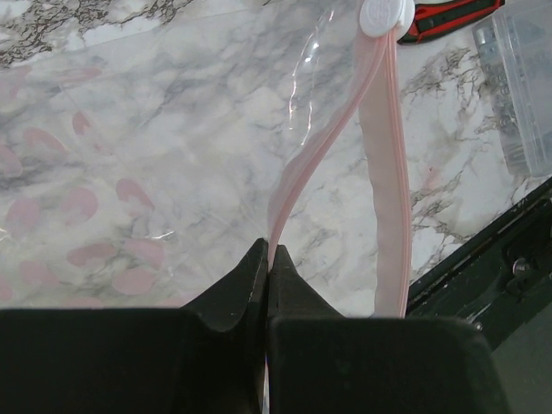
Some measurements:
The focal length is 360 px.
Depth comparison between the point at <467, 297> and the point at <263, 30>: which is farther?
point at <467, 297>
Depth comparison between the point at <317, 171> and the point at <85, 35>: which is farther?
point at <317, 171>
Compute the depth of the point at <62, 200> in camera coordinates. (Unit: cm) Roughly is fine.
30
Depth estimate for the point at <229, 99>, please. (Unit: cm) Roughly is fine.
34
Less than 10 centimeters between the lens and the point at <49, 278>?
no
